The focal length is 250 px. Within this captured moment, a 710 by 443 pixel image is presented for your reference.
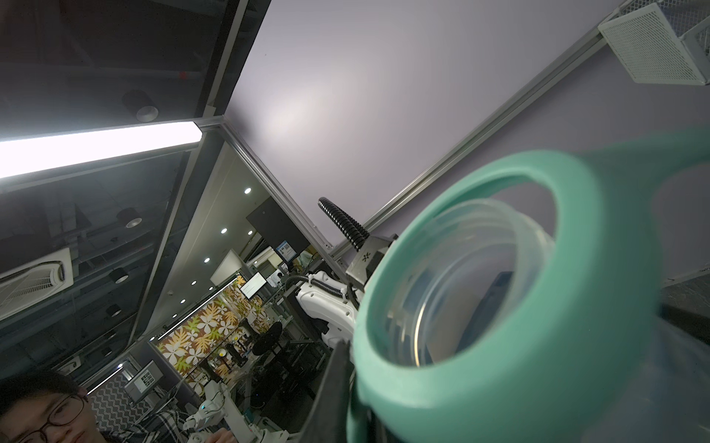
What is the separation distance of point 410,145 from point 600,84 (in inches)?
13.31

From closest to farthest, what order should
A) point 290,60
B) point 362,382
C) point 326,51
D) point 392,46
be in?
point 362,382
point 392,46
point 326,51
point 290,60

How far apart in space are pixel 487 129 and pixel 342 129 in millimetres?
344

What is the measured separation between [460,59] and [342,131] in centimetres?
30.8

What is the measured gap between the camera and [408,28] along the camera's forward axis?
0.52 meters

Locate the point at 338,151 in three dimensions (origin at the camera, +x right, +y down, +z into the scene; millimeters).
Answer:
(-52, -165, 691)

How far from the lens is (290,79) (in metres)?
0.67

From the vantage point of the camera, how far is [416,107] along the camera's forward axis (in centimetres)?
56.6

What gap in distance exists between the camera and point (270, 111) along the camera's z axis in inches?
29.18

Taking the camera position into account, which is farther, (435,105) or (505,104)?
(435,105)

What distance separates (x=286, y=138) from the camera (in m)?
0.75

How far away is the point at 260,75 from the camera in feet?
2.33

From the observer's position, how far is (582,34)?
0.41 m

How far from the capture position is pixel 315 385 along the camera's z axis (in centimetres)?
251.7

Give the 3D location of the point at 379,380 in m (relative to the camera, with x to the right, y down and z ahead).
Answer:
(0.006, 0.044, 0.071)

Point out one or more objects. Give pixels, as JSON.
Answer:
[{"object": "mint ring", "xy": [538, 364]}]

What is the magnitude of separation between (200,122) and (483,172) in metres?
0.89

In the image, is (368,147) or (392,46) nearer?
(392,46)
